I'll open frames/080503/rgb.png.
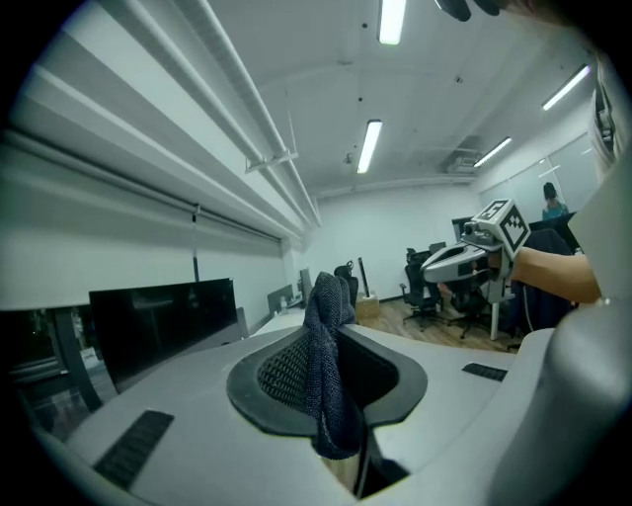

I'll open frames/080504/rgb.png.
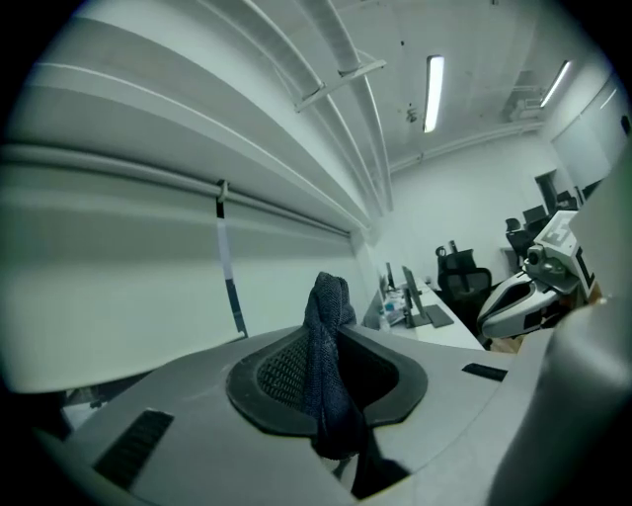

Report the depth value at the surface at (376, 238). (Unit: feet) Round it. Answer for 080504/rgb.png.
9
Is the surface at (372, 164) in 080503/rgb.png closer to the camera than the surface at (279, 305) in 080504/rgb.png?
no
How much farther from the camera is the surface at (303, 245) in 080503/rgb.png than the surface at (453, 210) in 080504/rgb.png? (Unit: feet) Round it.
5
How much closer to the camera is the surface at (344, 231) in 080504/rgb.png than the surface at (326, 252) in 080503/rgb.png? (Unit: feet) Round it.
5
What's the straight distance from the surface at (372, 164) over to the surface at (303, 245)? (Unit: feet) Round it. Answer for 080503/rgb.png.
8
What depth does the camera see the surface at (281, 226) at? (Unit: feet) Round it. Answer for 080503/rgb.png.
8
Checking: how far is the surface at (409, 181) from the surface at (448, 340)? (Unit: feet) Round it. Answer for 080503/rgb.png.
11
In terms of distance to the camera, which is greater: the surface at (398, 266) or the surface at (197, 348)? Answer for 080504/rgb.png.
surface at (398, 266)
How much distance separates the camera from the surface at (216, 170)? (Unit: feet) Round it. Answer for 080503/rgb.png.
3
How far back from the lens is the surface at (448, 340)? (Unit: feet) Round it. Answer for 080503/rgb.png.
4
